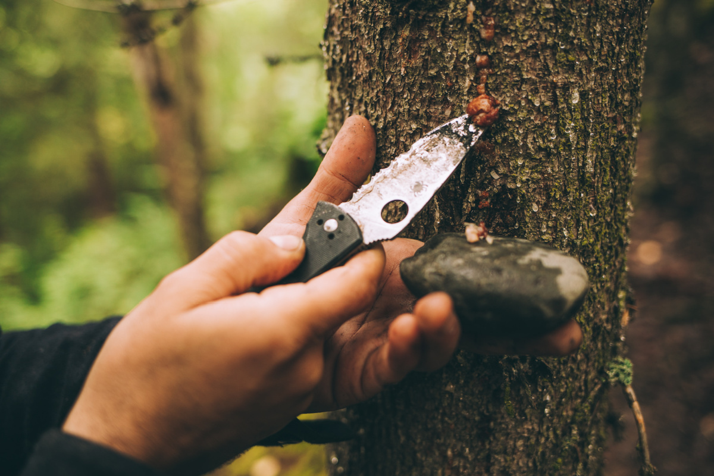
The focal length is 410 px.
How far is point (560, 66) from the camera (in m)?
0.199
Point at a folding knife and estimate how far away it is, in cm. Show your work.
Location: (379, 193)
Opposite edges: (279, 282), (475, 125)
Size in pixels = √((475 - 279)² + (282 - 125)²) = 251 px
Actual size ≈ 13.0 cm
Distance from the camera = focal length × actual size / size in pixels = 410 × 13.0 / 251 = 21.2 cm
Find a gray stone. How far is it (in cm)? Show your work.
Location: (500, 283)
Opposite edges: (401, 265), (584, 297)
Size in pixels = √((584 - 401)² + (297 - 265)²) = 186 px
Actual size ≈ 8.2 cm
Distance from the camera = focal length × actual size / size in pixels = 410 × 8.2 / 186 = 18.1 cm
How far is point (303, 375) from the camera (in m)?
0.185
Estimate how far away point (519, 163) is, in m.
0.209
